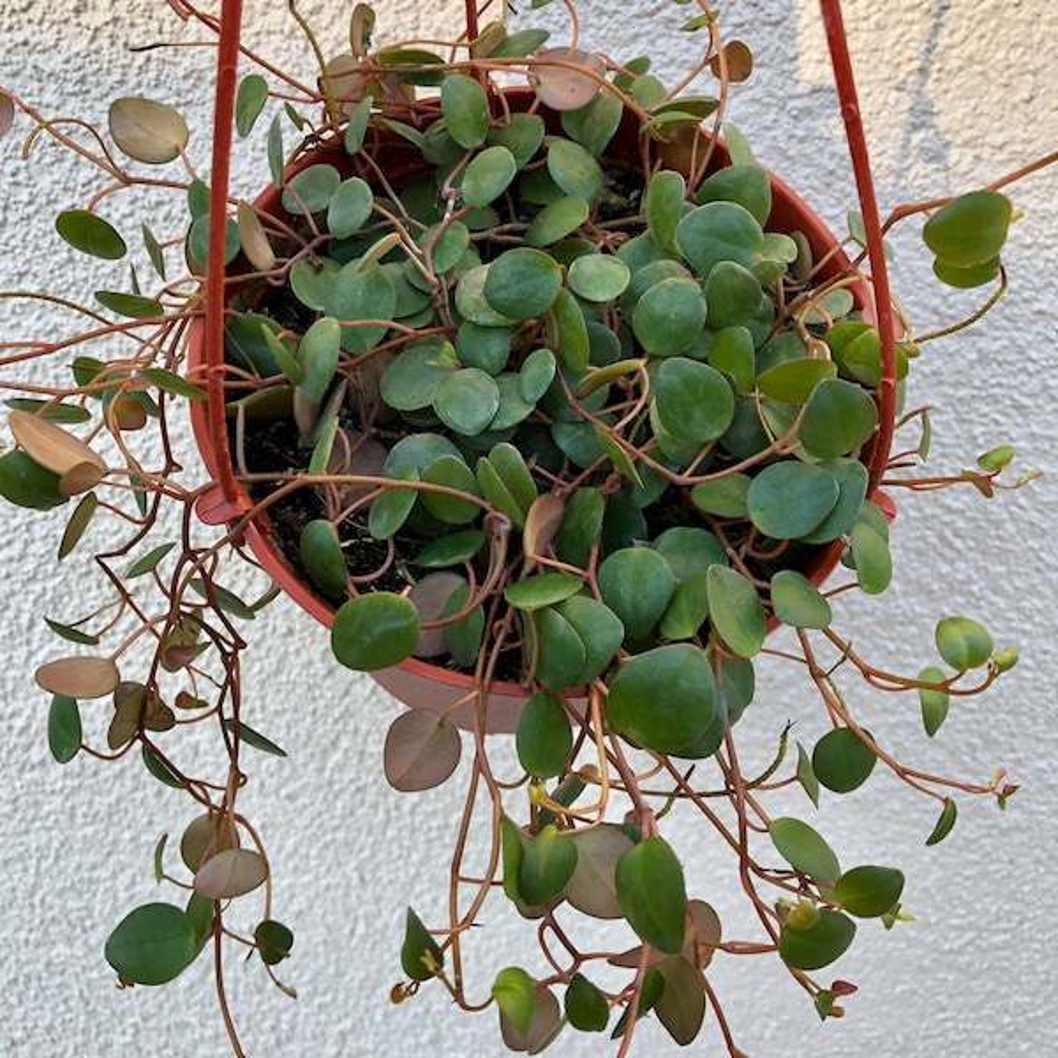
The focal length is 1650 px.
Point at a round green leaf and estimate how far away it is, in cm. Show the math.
Position in the image: (663, 697)
Edge pixels: (619, 734), (707, 660)
Apparent size = sqrt((707 - 619)**2 + (734 - 660)**2) = 115 px
True size ~ 1.9 cm
Depth = focal length * true size / apparent size = 1650 * 1.9 / 115 = 27.3 cm
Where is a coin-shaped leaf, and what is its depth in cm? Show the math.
Position in the image: (152, 944)
Edge pixels: (108, 961), (194, 930)
Apparent size = sqrt((194 - 108)**2 + (961 - 930)**2) = 91 px
True size ~ 1.7 cm
Depth = focal length * true size / apparent size = 1650 * 1.7 / 91 = 30.8 cm
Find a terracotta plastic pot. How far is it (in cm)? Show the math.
Position in the image: (258, 528)
Edge pixels: (274, 575), (776, 178)
Apparent size = sqrt((776 - 274)**2 + (575 - 178)**2) = 640 px
True size ~ 12.9 cm
Depth = focal length * true size / apparent size = 1650 * 12.9 / 640 = 33.3 cm
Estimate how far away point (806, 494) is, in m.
0.295
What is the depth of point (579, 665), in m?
0.288
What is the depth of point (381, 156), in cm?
35.4
